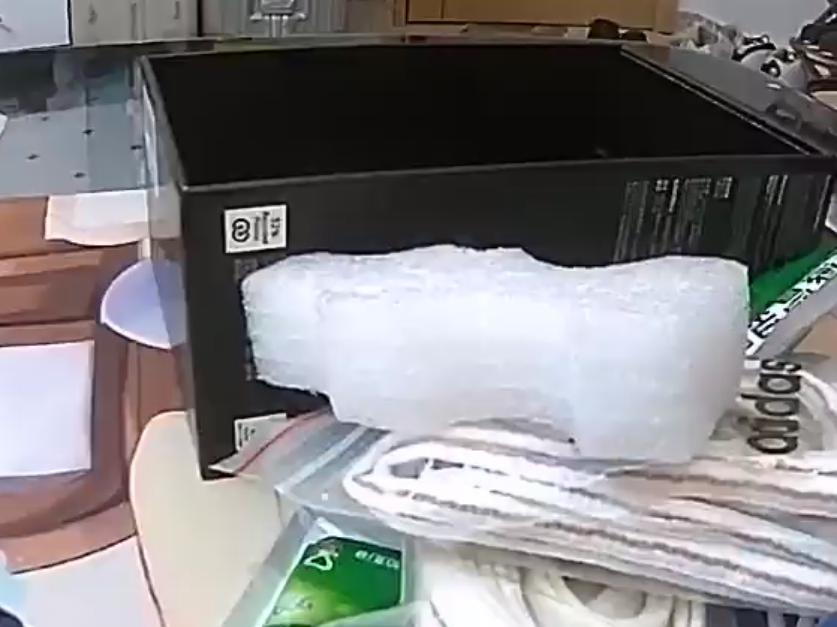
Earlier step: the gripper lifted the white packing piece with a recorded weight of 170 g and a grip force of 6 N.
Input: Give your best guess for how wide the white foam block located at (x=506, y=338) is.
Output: approximately 30 mm
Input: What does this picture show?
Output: A large black container stands on a cluttered surface with a piece of white foam-like packing material, a bundle of white fabric or cord and some clear plastic bags in front of it.
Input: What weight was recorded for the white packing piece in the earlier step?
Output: The recorded weight was 170 g.
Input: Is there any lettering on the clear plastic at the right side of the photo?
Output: Yes, there is dark lettering on it.
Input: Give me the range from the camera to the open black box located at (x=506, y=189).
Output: approximately 201 mm
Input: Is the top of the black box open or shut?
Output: The top of the black box is open.
